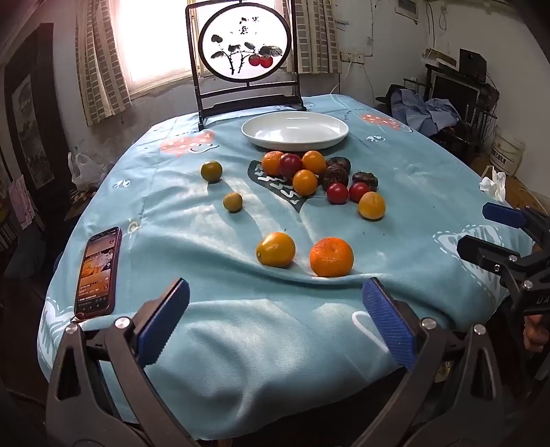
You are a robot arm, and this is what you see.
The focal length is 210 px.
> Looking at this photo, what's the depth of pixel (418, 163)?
366 mm
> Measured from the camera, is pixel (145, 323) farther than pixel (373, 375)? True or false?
False
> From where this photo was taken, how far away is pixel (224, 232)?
270 mm
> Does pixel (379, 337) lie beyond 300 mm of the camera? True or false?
False
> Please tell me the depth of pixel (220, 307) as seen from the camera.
178 mm
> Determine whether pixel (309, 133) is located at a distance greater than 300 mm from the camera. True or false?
True
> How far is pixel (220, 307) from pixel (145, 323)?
120 mm
